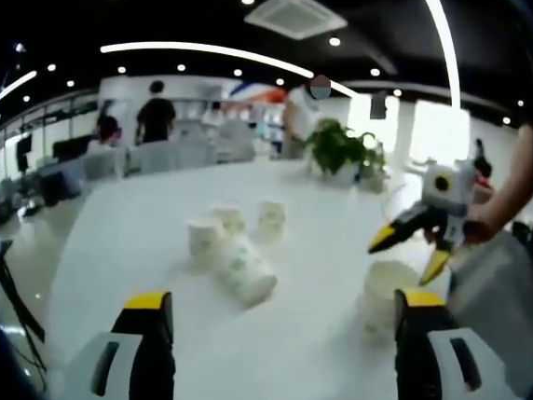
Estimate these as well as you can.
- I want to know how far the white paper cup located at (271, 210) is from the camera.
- around 39 centimeters
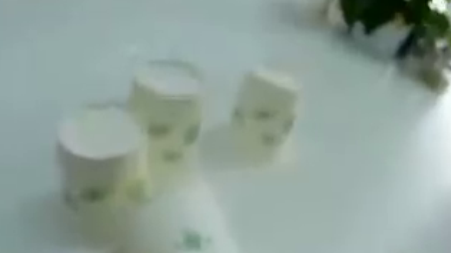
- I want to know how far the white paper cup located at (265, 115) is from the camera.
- around 26 centimeters
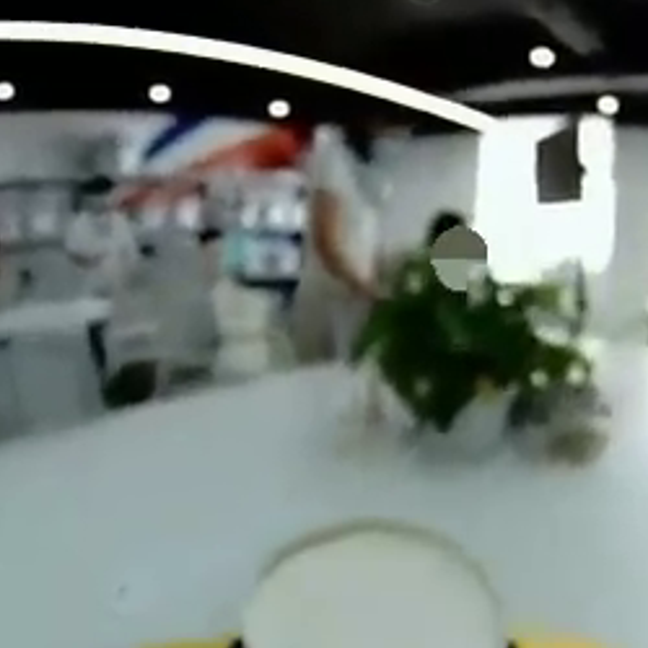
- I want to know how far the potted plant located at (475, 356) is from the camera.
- around 81 centimeters
